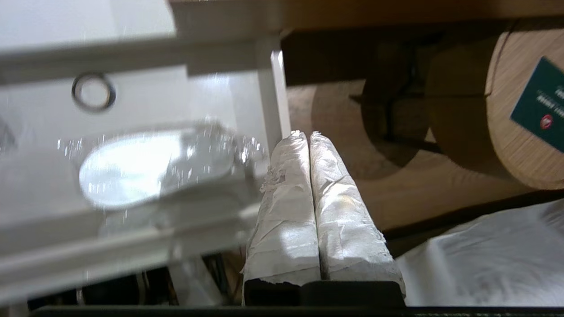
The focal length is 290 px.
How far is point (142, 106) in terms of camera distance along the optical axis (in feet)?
1.729

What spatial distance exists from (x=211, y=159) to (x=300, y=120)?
19.99 inches

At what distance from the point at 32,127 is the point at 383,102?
973 millimetres

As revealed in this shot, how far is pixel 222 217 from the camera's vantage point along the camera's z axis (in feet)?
1.535

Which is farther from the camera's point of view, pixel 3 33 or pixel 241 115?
pixel 241 115

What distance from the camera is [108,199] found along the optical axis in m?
0.516

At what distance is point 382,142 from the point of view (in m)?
1.077

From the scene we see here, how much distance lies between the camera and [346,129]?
103.1 centimetres

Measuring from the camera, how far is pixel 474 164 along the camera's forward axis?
0.584 m

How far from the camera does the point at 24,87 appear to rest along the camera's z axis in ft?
1.551

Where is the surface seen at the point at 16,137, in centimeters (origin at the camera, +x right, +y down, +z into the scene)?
(-44.6, -3.6, 48.4)

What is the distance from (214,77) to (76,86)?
0.232m

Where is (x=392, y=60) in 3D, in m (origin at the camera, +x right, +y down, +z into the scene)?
(0.390, -0.345, 1.012)

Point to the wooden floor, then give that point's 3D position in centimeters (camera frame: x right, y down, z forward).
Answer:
(397, 190), at (45.8, 12.6, 113.8)

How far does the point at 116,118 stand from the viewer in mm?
519

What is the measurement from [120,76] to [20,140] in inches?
7.75

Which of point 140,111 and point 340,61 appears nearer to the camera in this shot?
point 140,111
